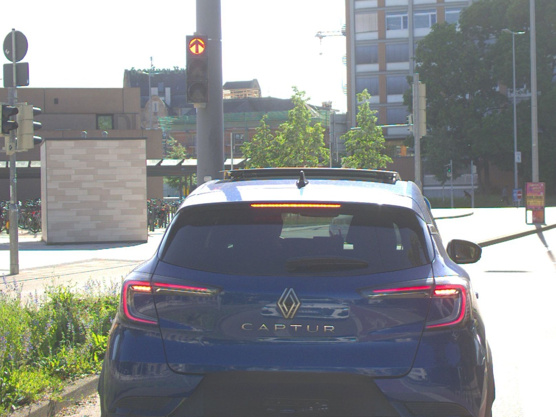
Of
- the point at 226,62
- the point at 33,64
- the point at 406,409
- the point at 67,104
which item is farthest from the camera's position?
the point at 67,104

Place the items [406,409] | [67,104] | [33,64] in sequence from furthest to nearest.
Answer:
[67,104]
[33,64]
[406,409]

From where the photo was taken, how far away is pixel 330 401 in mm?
4933

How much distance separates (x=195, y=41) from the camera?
1402 cm

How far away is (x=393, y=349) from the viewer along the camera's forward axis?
16.2ft

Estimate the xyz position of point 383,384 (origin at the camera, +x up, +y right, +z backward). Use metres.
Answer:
(-0.72, 0.43, -4.88)

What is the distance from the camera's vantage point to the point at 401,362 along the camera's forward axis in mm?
4911

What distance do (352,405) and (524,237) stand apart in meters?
26.1

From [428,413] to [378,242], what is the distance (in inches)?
29.4

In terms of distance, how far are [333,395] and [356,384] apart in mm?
132

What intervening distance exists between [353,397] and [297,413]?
0.32 metres

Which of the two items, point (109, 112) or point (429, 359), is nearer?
point (429, 359)

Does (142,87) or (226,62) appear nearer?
(226,62)

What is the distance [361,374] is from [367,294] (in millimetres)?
327

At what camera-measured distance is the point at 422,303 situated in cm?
499

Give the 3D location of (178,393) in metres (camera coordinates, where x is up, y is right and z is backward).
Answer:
(-0.77, -0.42, -4.99)

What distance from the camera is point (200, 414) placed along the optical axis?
16.2 feet

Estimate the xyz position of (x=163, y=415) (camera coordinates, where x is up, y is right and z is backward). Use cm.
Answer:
(-87, -48, -507)

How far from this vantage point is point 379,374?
4901 millimetres

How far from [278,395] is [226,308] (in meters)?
0.43

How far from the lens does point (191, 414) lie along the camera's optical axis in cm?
493

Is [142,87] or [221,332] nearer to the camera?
[221,332]

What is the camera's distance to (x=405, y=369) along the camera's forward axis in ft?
16.2
